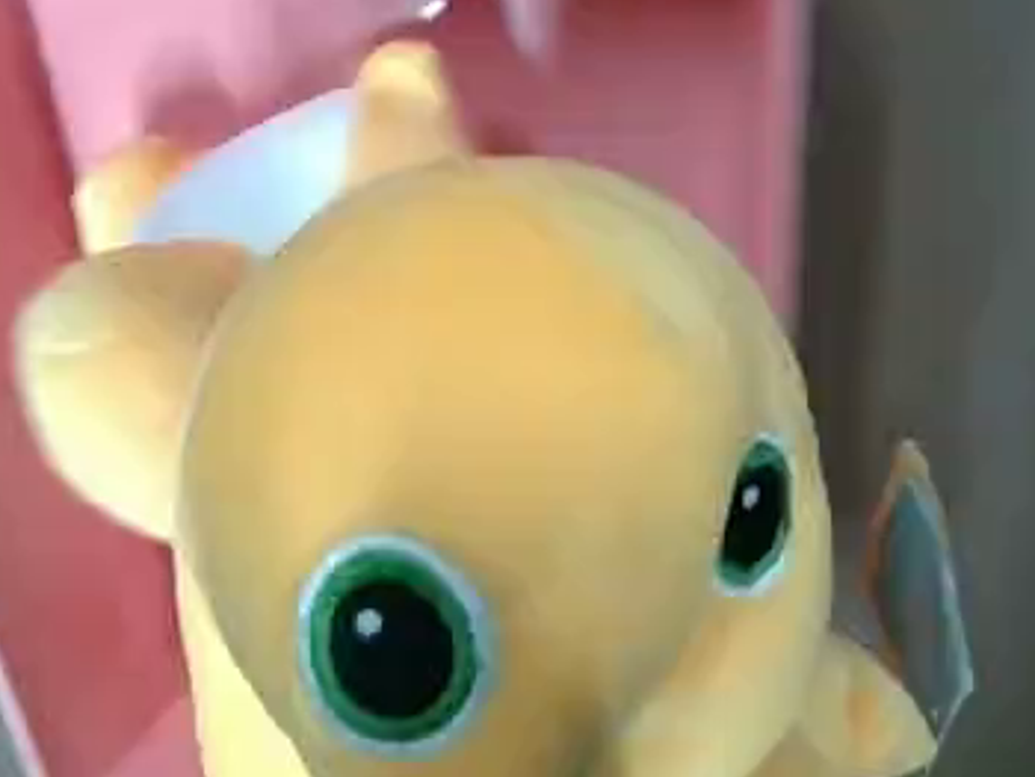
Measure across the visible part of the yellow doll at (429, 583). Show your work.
Actual size ≈ 8.3 cm
Opposite edges: (192, 680), (811, 429)
Apparent size = √((811 − 192)² + (680 − 429)²) = 668 px
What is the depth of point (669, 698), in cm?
12.9
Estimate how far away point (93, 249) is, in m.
0.35
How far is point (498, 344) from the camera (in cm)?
12.2
